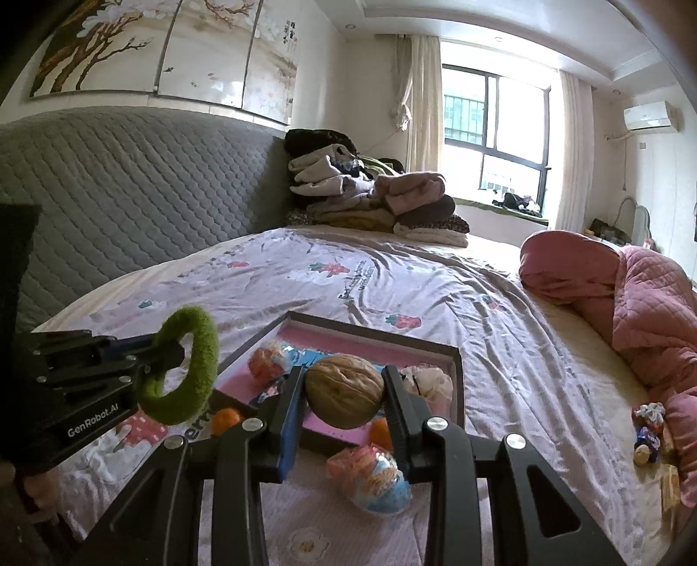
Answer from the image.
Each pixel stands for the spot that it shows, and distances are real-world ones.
line length the point at <316, 513> to the point at <448, 382>: 0.2 m
closer to viewer the point at <281, 214> vs the point at <349, 107>: The point at <281, 214>
shallower of the point at <448, 382> and the point at <351, 227>: The point at <448, 382>
the point at <316, 513> or the point at <361, 262> in front: The point at <316, 513>
estimated depth of the point at <515, 196>: 2.5 m
